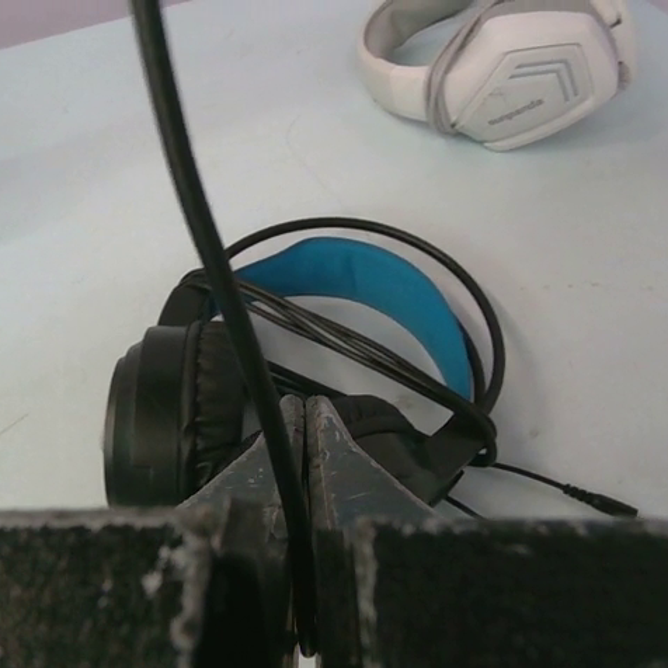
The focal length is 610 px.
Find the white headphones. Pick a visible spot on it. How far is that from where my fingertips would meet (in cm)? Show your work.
Where the fingertips would meet: pixel (303, 410), depth ~ 14.9 cm
White headphones: pixel (535, 62), depth ~ 38.7 cm
Forward = object depth - fingertip depth = 38.7 - 14.9 = 23.8 cm
Right of the fingertips ~ 14.8 cm
Down from the fingertips ~ -19.5 cm
Total distance = sqrt(forward**2 + right**2 + down**2) = sqrt(23.8**2 + 14.8**2 + (-19.5)**2) = 34.1 cm
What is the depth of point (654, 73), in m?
0.51
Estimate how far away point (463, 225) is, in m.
0.41
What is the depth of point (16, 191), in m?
0.45
